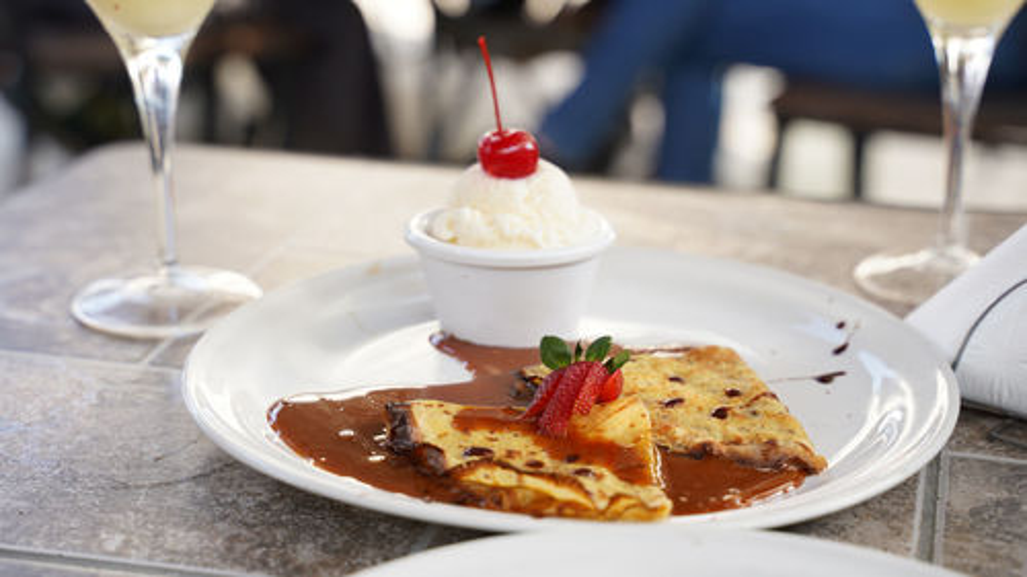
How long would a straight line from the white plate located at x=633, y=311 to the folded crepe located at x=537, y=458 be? 164 mm
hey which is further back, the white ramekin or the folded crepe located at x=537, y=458 the white ramekin
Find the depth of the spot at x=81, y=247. 795 mm
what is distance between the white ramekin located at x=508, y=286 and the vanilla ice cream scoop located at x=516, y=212 27 mm
